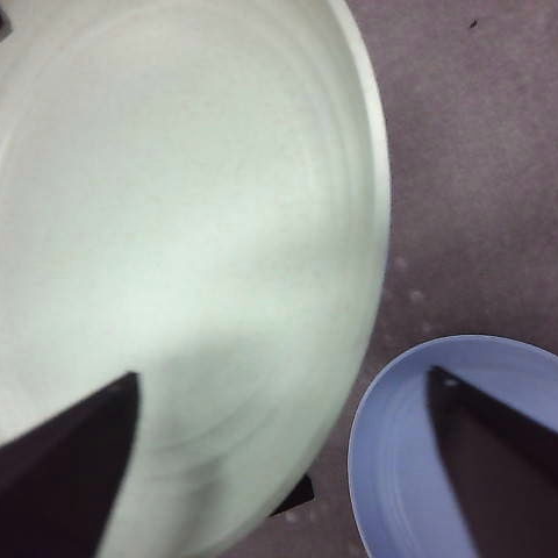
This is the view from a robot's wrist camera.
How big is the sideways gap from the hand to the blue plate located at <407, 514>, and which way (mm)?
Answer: About 85 mm to the right.
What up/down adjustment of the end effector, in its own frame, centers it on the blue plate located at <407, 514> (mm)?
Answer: The gripper should go 206 mm down.
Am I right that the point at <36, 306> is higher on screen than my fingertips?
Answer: Yes.
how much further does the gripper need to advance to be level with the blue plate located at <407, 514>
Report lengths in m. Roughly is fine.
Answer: Close to 0.17 m.
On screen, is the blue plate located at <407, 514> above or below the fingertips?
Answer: The blue plate located at <407, 514> appears below the fingertips in the camera image.
